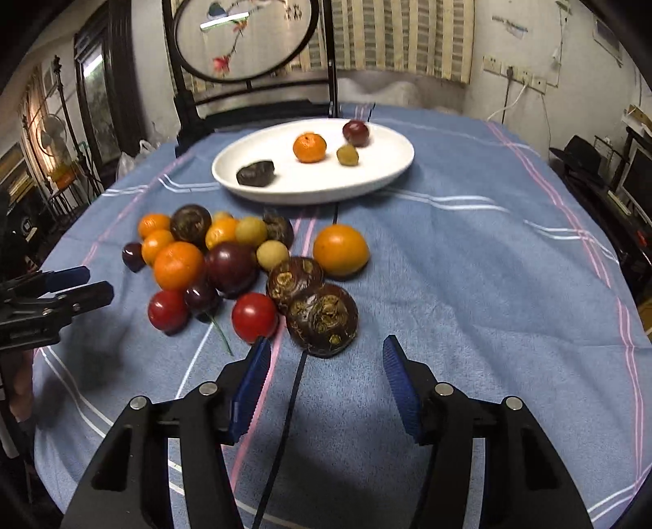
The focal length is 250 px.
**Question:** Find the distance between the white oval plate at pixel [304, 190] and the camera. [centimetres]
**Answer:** 20.3

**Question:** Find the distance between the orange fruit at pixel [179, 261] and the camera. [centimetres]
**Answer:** 16.5

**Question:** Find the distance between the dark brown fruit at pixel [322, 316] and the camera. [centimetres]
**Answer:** 13.7

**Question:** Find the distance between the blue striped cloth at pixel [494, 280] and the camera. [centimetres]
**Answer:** 17.1

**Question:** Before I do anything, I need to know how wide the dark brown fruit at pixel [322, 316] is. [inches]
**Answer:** 1.6

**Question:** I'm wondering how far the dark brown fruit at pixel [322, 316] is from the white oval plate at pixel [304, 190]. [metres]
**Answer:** 0.117

